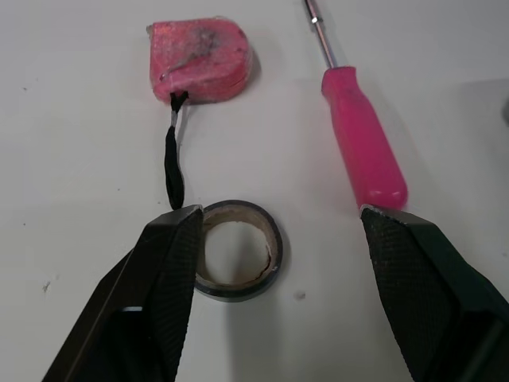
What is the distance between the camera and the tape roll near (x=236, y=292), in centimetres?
Around 11.5 centimetres.

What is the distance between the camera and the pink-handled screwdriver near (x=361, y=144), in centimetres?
Around 13.8 centimetres.

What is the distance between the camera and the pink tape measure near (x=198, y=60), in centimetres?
Around 16.8 centimetres.

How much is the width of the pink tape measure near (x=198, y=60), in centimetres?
Around 5.6 centimetres across.

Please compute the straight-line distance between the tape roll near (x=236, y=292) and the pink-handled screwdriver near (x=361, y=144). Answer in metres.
I'd say 0.083 metres.

